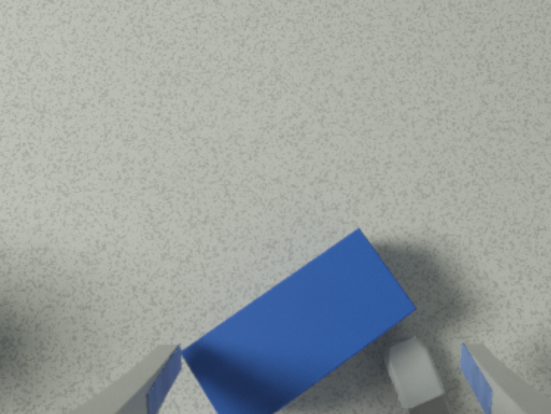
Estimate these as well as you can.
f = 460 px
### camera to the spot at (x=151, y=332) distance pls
About 216 millimetres from the camera.

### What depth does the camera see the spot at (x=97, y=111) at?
It's 240 millimetres away.

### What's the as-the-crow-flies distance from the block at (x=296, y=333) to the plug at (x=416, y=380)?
About 57 millimetres, straight-line.

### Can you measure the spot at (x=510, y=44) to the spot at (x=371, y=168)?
Straight line: 96 millimetres.

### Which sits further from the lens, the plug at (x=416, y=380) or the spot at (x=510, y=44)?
My answer is the spot at (x=510, y=44).

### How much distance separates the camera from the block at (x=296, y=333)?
The depth is 168 millimetres.

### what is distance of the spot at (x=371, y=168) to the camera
Close to 216 millimetres.

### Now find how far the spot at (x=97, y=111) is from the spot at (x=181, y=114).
I'd say 40 millimetres.

